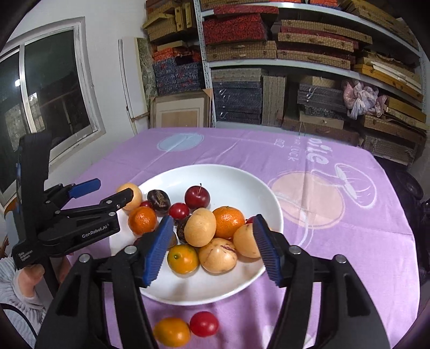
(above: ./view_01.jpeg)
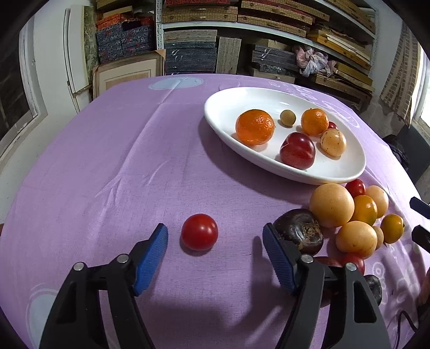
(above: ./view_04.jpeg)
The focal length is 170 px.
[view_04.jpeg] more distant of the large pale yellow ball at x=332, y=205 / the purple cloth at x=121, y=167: the purple cloth
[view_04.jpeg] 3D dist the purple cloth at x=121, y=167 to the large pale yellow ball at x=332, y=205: 22.5 centimetres
